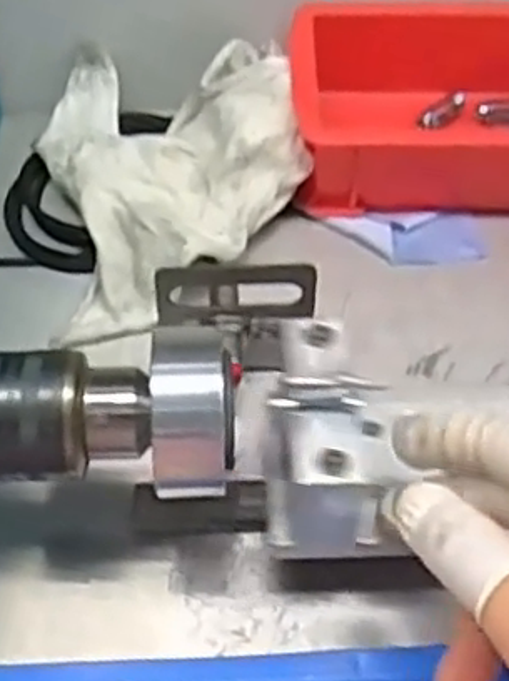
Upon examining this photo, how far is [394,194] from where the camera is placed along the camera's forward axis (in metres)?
0.46

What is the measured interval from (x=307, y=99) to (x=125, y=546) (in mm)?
204

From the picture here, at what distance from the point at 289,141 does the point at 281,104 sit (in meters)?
0.02

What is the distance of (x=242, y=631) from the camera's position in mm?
348

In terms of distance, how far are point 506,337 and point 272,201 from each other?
11.5 cm

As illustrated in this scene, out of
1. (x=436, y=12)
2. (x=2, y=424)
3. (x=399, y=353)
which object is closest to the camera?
(x=2, y=424)

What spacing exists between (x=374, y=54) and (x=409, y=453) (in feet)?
0.80

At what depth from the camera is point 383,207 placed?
0.46 meters

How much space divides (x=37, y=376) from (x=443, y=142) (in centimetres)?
22.4

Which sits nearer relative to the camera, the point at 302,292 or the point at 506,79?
the point at 302,292

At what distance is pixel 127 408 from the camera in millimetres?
307

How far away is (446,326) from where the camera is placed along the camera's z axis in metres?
0.43

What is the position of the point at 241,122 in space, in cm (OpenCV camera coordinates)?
(-0.6, -9.7, 43.7)

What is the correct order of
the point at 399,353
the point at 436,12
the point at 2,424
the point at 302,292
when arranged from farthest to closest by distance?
the point at 436,12 → the point at 399,353 → the point at 302,292 → the point at 2,424

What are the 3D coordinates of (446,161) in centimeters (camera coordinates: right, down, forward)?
(8.5, -8.0, 44.3)

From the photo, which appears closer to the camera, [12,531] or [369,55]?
[12,531]

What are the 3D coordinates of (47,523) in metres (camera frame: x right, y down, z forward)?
(-0.078, 0.069, 0.381)

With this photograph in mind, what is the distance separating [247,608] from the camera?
35.4 centimetres

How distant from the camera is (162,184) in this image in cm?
44.7

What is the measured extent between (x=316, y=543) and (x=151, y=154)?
0.21 m

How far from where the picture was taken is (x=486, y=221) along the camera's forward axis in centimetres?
46.5

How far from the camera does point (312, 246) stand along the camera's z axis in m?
0.45

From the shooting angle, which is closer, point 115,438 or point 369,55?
point 115,438
